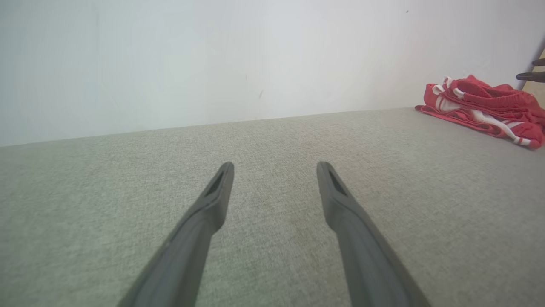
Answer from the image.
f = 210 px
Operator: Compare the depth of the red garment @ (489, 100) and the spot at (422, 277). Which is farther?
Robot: For the red garment @ (489, 100) versus the spot at (422, 277), the deeper object is the red garment @ (489, 100).
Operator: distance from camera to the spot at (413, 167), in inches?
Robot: The z-distance from the camera to the spot at (413, 167) is 7.6 inches.
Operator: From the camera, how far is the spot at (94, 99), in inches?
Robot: Relative to the camera, the spot at (94, 99) sits at a depth of 14.0 inches.
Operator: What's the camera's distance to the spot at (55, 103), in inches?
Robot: Seen from the camera, the spot at (55, 103) lies at a depth of 13.2 inches.
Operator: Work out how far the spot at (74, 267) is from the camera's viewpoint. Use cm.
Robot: The spot at (74, 267) appears at a camera distance of 9.5 centimeters.
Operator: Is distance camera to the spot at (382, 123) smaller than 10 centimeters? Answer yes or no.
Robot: no
